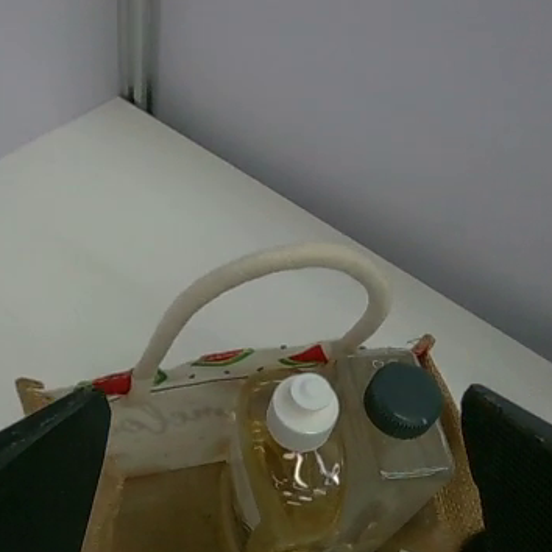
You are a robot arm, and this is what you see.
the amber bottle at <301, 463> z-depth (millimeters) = 289
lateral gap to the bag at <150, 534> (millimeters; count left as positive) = 82
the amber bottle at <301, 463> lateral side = right
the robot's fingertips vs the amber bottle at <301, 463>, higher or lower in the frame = higher
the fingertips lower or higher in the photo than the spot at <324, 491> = higher
